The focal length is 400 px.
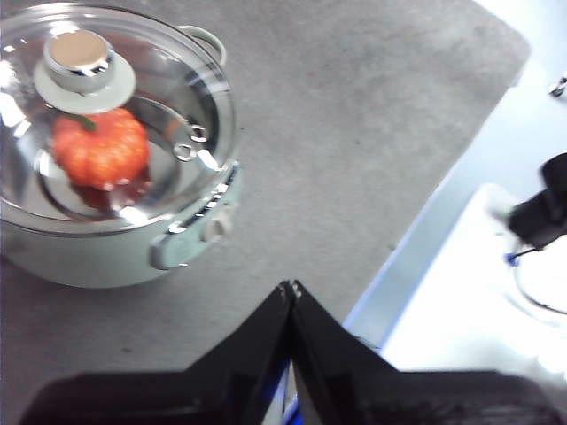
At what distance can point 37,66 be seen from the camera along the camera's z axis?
0.312 meters

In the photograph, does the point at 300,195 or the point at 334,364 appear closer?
the point at 334,364

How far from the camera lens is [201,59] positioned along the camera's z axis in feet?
1.325

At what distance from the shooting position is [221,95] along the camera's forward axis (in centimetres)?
39.0

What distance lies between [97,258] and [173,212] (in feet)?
0.240

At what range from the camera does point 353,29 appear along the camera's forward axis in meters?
0.684

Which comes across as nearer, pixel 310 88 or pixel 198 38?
pixel 198 38

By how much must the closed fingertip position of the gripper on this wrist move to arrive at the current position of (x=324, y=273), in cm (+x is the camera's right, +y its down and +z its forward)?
(4.0, 4.3, 33.4)

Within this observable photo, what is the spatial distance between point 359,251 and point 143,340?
0.847ft

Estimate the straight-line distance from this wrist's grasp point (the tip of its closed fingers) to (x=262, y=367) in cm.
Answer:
5.2

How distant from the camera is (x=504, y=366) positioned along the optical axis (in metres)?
0.456

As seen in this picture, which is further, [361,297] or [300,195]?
[300,195]

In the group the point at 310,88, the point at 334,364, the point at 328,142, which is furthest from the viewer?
the point at 310,88

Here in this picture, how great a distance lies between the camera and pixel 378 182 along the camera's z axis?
0.544 meters

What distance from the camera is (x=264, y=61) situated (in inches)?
23.83

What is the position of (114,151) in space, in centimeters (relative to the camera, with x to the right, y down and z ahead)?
(-16.1, -5.6, 37.2)

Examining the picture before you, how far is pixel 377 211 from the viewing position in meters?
0.521

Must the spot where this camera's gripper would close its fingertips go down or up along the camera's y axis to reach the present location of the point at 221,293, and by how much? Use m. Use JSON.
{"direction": "down", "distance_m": 0.060}

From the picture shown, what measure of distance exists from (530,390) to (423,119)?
611mm

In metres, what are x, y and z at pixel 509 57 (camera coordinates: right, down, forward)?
(0.400, -0.284, 0.735)

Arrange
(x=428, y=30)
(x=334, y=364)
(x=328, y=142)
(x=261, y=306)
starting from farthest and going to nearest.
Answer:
(x=428, y=30) > (x=328, y=142) > (x=261, y=306) > (x=334, y=364)

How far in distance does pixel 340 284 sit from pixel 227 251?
0.135 metres

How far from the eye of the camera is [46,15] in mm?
371

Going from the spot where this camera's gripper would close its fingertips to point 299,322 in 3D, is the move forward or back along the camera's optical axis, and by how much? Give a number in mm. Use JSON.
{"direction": "back", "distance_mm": 31}

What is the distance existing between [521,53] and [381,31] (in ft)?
0.907

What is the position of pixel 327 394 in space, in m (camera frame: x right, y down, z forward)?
(0.007, 0.033, 0.073)

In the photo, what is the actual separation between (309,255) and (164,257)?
0.181 metres
